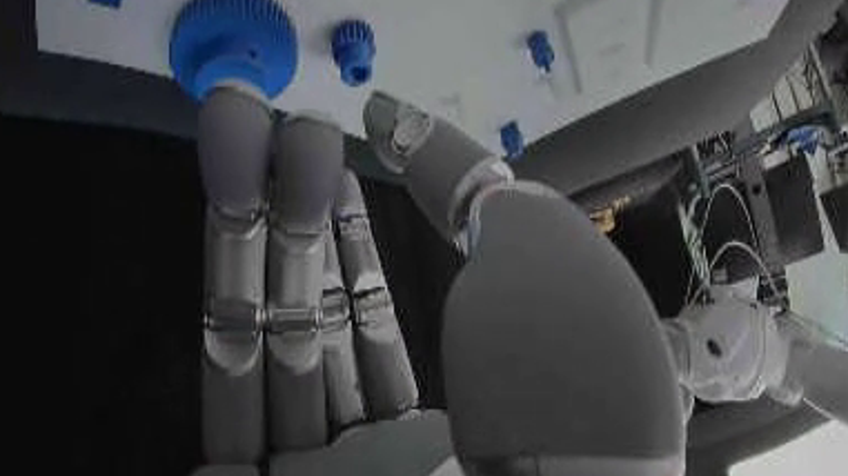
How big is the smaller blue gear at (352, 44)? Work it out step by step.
Actual size: about 2.6 cm
Edge pixels: (352, 21), (352, 85)
Apparent size = 85 - 21 = 64 px
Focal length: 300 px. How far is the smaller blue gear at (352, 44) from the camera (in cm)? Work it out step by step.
Distance from the camera = focal length * actual size / apparent size = 300 * 2.6 / 64 = 12.2 cm
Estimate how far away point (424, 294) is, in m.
0.964
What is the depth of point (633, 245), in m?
2.255
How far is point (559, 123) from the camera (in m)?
0.285
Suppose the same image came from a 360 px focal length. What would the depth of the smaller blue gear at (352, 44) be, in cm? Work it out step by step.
Distance from the camera = focal length * actual size / apparent size = 360 * 2.6 / 64 = 14.6 cm
